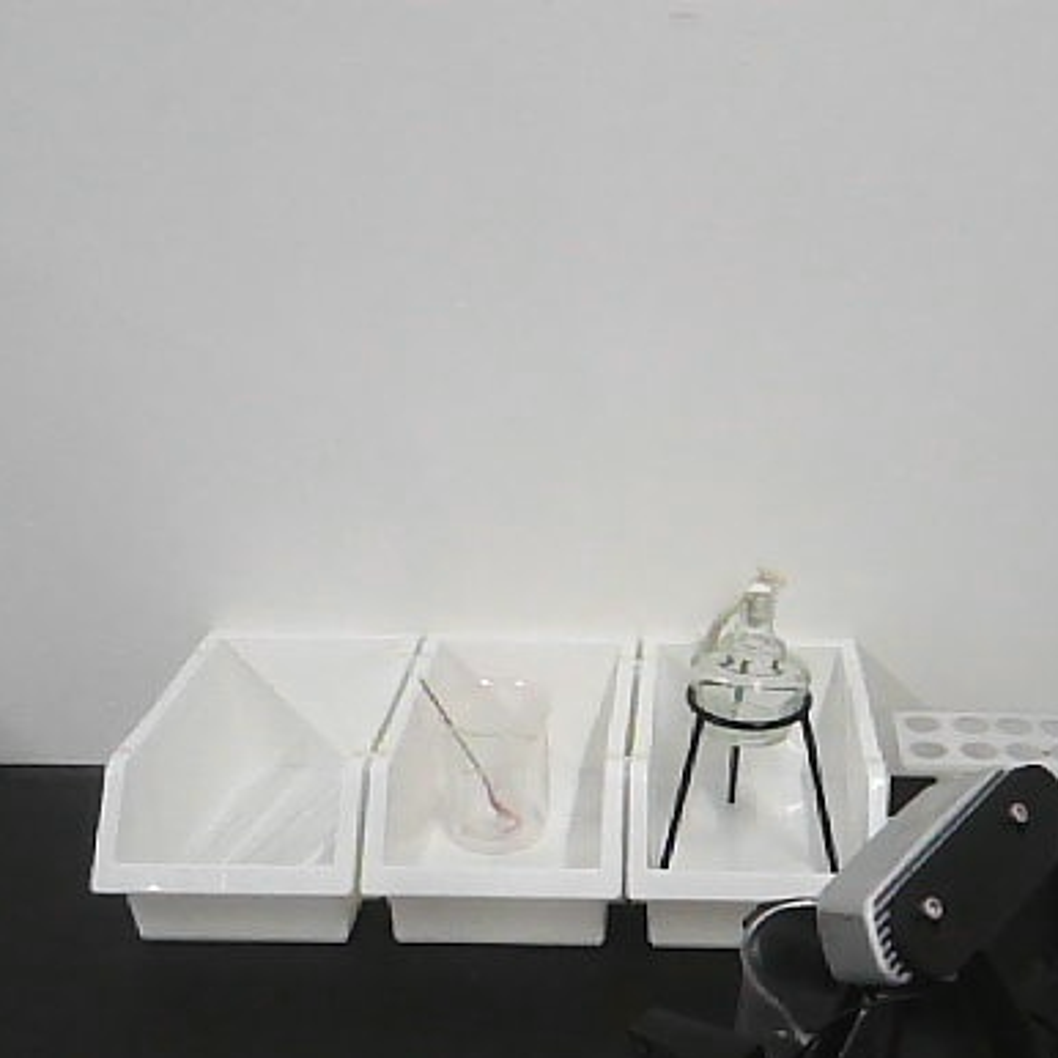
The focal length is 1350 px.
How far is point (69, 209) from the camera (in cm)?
87.2
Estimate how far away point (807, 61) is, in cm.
81.7
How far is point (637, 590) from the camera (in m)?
0.967
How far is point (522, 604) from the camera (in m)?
0.969
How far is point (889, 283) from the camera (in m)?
0.868
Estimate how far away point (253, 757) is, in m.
1.005
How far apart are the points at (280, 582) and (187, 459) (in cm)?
10.5
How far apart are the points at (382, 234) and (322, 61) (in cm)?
10.5
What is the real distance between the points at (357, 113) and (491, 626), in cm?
35.0
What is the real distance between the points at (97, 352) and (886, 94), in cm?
54.3
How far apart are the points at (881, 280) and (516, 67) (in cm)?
26.2
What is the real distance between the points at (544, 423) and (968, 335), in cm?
28.7
